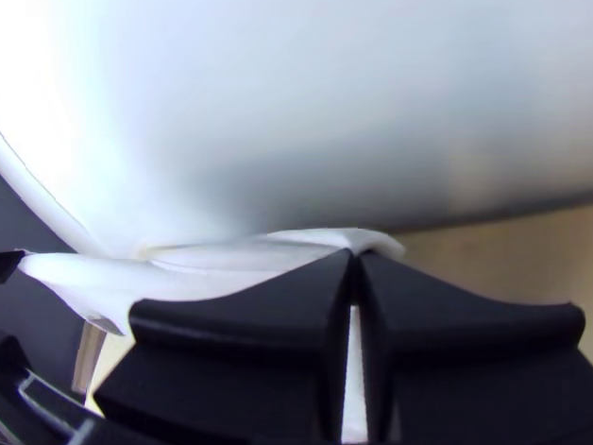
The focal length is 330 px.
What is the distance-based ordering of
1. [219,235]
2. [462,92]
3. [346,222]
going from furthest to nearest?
[219,235], [346,222], [462,92]

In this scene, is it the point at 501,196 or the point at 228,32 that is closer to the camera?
the point at 228,32

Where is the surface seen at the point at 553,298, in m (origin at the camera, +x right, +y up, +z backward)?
(0.308, -0.110, -0.302)

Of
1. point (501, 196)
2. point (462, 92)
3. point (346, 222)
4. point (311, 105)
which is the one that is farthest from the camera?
point (346, 222)

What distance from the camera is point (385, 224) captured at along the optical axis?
0.54 meters

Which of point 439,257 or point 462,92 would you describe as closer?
point 462,92

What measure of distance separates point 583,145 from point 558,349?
450 mm

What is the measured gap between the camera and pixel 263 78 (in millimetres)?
363

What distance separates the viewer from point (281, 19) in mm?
292

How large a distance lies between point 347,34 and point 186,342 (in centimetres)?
33.0

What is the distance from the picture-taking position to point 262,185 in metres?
0.53

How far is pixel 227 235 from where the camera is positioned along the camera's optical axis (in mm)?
702

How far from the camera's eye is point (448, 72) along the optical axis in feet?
0.96

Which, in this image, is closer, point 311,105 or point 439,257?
point 311,105

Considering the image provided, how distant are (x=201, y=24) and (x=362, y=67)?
19.6 cm

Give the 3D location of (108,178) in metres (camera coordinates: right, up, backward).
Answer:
(-0.431, 0.080, -0.643)

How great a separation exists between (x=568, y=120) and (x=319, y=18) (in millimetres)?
331

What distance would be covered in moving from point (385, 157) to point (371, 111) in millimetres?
79

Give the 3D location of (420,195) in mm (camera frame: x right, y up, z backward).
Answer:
(187, 39, -464)

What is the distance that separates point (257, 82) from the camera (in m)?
0.37

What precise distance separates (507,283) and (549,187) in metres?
0.17

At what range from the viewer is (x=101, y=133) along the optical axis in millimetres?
525

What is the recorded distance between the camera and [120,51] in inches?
14.46
